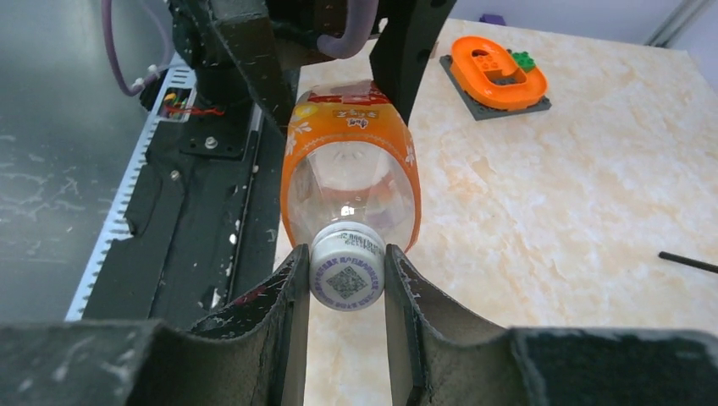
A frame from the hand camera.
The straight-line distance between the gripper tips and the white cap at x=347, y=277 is 14 millimeters.
